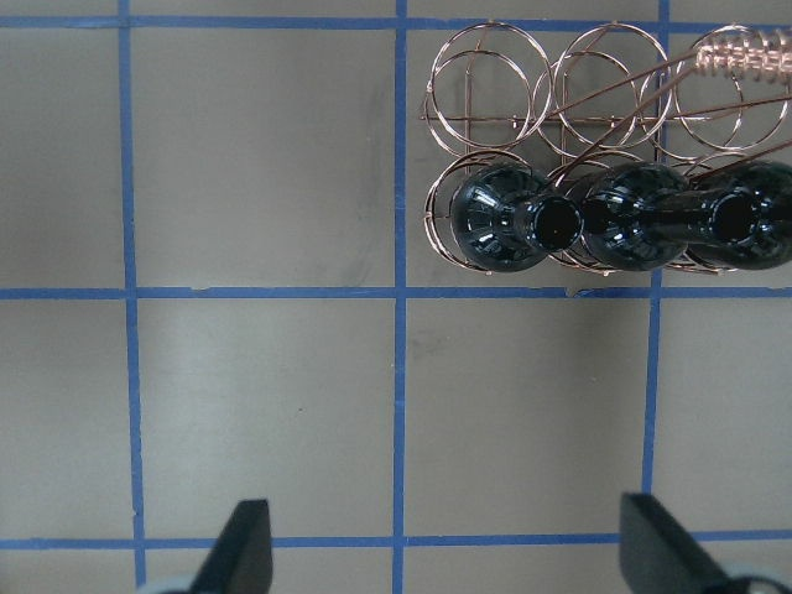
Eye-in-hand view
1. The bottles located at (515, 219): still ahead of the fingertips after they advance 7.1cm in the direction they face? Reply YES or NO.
YES.
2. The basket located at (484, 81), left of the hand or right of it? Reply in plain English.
The lateral correction needed for the basket located at (484, 81) is to the right.
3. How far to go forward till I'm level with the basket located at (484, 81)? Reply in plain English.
The axial distance from the jaws to the basket located at (484, 81) is 38.2cm.
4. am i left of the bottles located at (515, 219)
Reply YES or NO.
YES.
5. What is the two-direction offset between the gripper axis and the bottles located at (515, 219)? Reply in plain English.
The sideways and vertical offset from the gripper's axis to the bottles located at (515, 219) is 5.1cm to the right and 8.2cm up.
